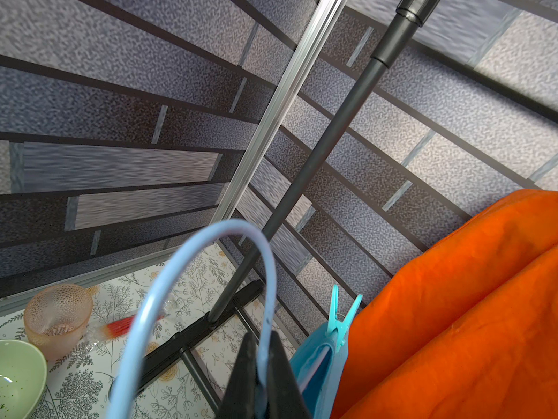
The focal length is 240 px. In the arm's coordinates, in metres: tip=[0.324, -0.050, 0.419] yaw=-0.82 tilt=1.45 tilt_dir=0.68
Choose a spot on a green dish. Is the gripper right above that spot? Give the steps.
Green dish: at (4, 367)
Spot straight below the gripper: (258, 341)
Offset right in the image ≈ -0.175 m
Offset up in the image ≈ 0.100 m, after correcting for the viewing angle (in raw pixels, the point is below the landing spot)
Image right, in the arm's axes = (cos(yaw), sin(yaw)) = (cos(-0.82), sin(-0.82)) = (0.682, -0.731)
Image up, in the arm's axes = (-sin(yaw), cos(yaw)) = (0.731, 0.682)
Move = offset right × image right + offset up × image up = -0.175 × (0.682, -0.731) + 0.100 × (0.731, 0.682) = (-0.046, 0.196) m
Target = tip + move = (0.324, -0.050) + (-0.046, 0.196) = (0.278, 0.146) m
Length of the move = √((-0.046)² + 0.196²) = 0.201 m
Lined up (within 0.02 m)? 0.201 ≥ 0.02, so no
